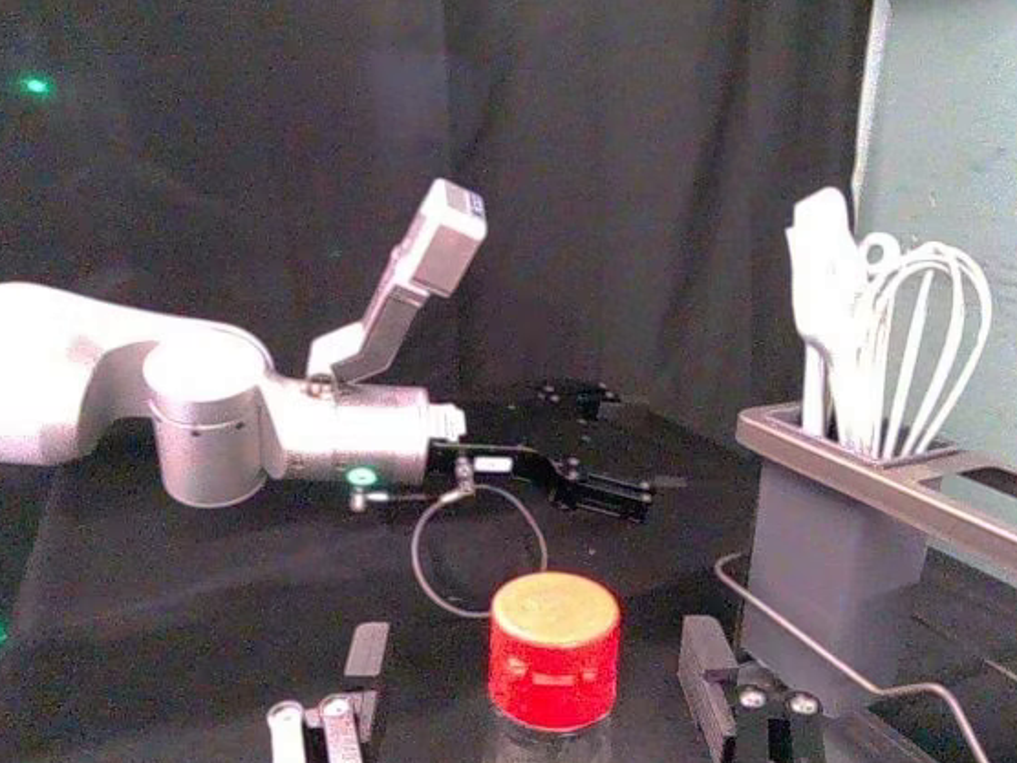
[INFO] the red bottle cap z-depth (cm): 15.0
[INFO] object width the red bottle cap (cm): 2.9
